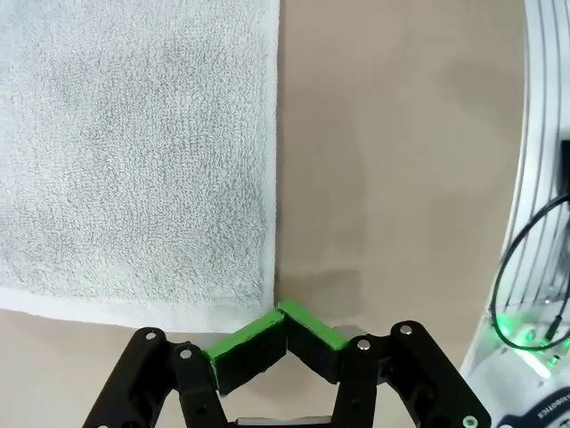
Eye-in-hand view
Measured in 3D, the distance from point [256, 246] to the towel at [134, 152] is 6.9 cm.
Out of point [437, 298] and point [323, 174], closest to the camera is point [323, 174].
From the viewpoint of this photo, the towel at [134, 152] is 12.9 cm away.
